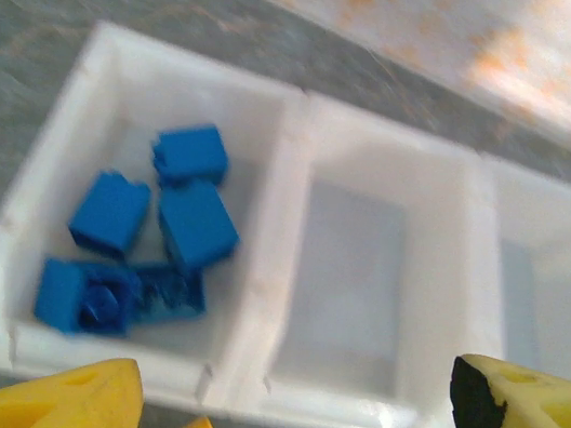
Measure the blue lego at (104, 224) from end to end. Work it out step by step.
Real size ≈ 4.3 cm
Edges: (93, 249), (125, 180)
Apparent size = √((125 − 93)² + (249 − 180)²) = 76 px
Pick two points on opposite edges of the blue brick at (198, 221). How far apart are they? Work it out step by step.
Real size ≈ 3.5 cm
Edges: (164, 238), (224, 209)
Apparent size = √((224 − 164)² + (238 − 209)²) = 67 px
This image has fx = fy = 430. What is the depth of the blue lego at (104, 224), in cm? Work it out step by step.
Depth = focal length × real size ÷ apparent size = 430 × 4.3 ÷ 76 = 24.3 cm
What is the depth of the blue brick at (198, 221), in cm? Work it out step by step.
Depth = focal length × real size ÷ apparent size = 430 × 3.5 ÷ 67 = 22.5 cm
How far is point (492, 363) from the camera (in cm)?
8.4
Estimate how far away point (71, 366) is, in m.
0.202
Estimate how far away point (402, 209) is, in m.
0.326
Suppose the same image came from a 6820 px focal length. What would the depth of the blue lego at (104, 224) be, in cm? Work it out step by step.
Depth = focal length × real size ÷ apparent size = 6820 × 4.3 ÷ 76 = 385.9 cm
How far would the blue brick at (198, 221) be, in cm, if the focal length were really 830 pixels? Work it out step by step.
Depth = focal length × real size ÷ apparent size = 830 × 3.5 ÷ 67 = 43.4 cm
